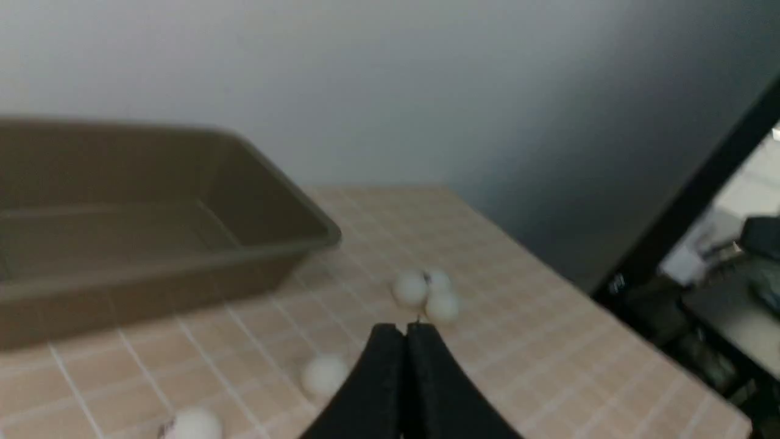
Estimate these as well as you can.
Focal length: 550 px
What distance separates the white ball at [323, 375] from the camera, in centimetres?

46.7 cm

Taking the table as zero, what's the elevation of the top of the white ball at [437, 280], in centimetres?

3.4 cm

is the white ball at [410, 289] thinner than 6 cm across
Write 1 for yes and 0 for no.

1

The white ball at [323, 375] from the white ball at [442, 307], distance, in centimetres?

18.3 cm

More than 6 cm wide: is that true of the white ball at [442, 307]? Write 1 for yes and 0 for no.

0

